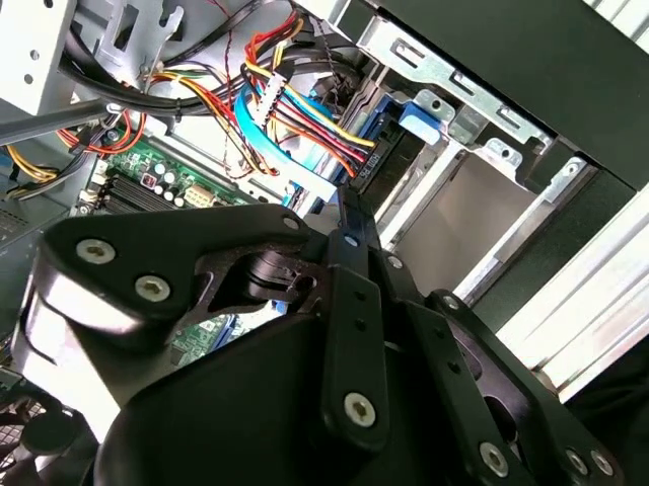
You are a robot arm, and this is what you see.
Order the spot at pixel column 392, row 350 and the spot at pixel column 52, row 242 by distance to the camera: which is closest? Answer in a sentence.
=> Comparing how far the spot at pixel column 392, row 350 and the spot at pixel column 52, row 242 are from the camera, the nearer is the spot at pixel column 52, row 242.
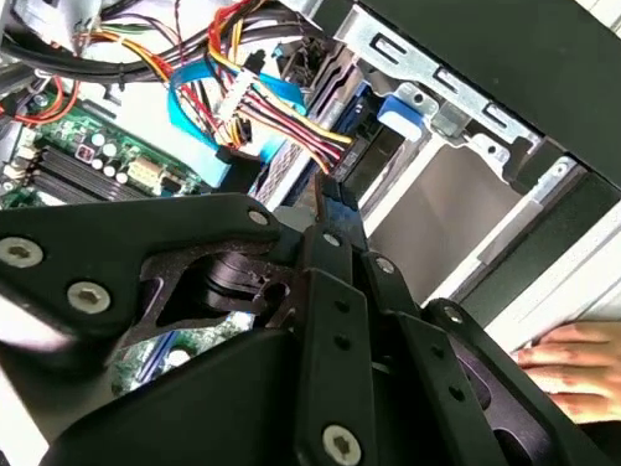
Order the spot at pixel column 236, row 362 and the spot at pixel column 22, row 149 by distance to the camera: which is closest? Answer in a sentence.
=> Comparing how far the spot at pixel column 236, row 362 and the spot at pixel column 22, row 149 are from the camera, the nearer is the spot at pixel column 236, row 362.
